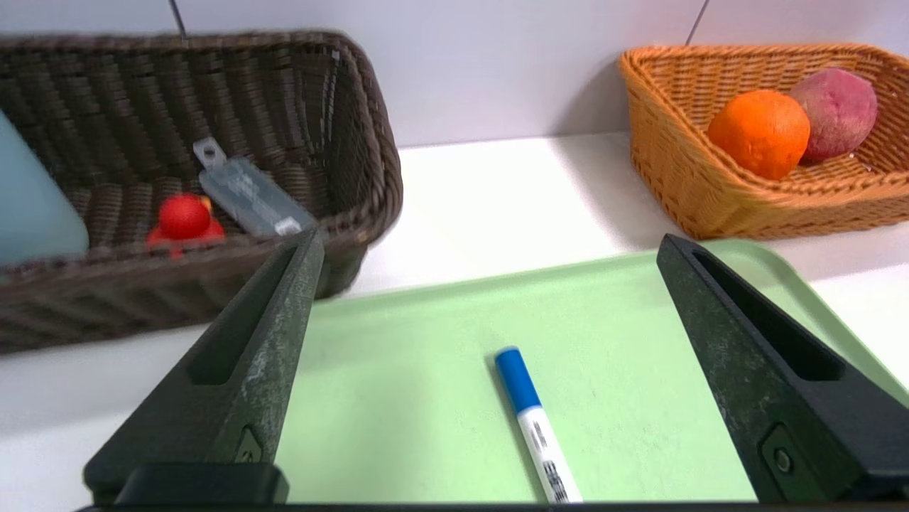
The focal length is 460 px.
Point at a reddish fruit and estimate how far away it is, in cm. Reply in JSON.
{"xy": [834, 113], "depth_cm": 38.7}
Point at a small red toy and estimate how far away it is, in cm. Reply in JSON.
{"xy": [180, 218], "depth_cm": 28.1}
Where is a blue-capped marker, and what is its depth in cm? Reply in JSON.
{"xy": [529, 419], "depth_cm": 24.6}
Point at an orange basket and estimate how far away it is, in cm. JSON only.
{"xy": [681, 207], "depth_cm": 36.2}
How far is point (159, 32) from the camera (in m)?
0.30
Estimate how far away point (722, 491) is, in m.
0.24
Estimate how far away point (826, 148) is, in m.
0.40
